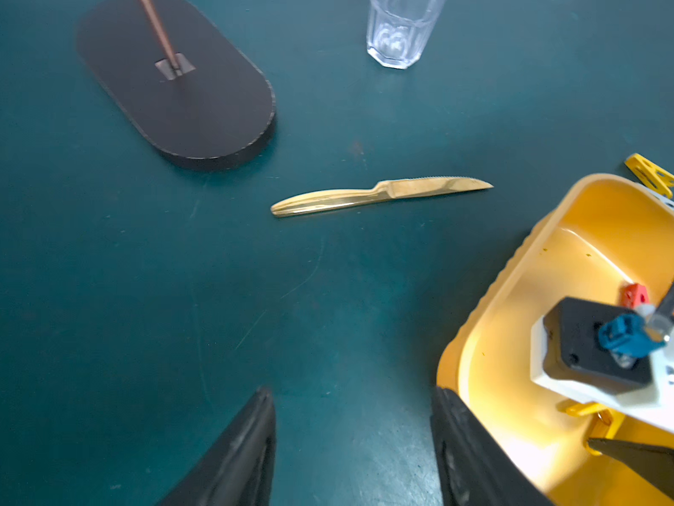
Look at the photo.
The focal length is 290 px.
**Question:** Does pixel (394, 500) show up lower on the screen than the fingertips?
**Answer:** yes

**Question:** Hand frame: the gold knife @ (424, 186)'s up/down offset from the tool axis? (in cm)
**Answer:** up 1.0

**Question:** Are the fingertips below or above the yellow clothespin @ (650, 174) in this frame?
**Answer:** below

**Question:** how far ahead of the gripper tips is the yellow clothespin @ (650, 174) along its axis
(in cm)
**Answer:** 25.1

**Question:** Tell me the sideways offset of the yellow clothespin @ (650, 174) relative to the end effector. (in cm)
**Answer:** right 32.6

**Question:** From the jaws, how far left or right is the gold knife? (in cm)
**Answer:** right 6.6

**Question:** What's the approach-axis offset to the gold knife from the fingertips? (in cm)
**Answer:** 21.1

